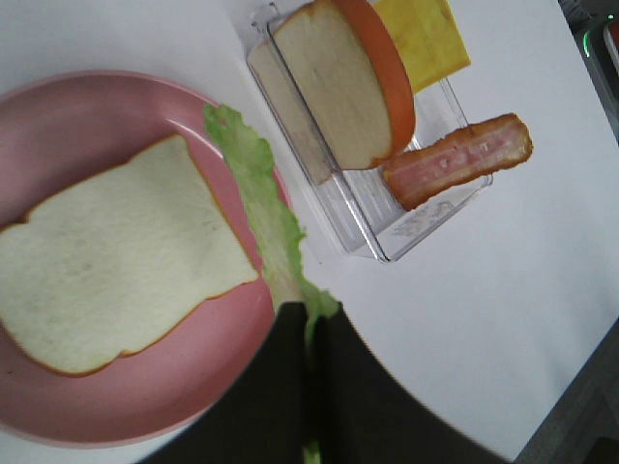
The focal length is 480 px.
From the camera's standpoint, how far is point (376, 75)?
0.242m

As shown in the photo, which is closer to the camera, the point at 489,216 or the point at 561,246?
the point at 489,216

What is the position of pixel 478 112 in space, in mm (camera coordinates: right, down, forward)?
(168, -97, 472)

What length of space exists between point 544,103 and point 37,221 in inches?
19.60

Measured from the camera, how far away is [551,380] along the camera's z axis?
47.9 cm

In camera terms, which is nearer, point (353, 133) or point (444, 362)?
point (353, 133)

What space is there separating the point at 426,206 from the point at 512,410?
8.43 inches

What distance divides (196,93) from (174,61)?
0.046 metres

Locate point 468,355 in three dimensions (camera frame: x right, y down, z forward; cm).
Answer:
(14.4, 12.9, 42.9)

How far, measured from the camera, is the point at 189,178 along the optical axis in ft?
0.983

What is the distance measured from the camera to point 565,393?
1.608ft

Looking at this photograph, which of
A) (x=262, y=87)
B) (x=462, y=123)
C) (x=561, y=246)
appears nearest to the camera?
(x=262, y=87)

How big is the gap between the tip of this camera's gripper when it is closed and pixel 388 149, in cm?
16.2

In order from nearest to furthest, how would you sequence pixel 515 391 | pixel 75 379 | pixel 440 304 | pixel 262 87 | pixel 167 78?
1. pixel 75 379
2. pixel 167 78
3. pixel 262 87
4. pixel 440 304
5. pixel 515 391

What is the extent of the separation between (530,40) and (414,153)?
9.13 inches

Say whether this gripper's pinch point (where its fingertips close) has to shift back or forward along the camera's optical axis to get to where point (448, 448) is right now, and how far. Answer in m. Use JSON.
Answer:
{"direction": "back", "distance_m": 0.059}

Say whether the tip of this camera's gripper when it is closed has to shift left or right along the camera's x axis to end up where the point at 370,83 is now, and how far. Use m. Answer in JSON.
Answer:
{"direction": "right", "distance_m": 0.033}

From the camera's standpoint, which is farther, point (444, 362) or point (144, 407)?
point (444, 362)

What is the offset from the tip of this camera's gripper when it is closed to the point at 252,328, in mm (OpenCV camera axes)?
(-36, 46, 197)

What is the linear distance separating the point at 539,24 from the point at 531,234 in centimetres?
23.8

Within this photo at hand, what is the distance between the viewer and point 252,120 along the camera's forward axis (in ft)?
1.154

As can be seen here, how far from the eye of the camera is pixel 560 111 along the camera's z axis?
537 millimetres

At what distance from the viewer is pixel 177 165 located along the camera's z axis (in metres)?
0.297

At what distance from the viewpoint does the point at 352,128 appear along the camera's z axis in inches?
11.23

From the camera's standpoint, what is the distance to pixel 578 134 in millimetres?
549

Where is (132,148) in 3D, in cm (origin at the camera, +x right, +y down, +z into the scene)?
(-10.9, -3.9, 30.1)

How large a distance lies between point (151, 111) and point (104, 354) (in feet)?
0.484
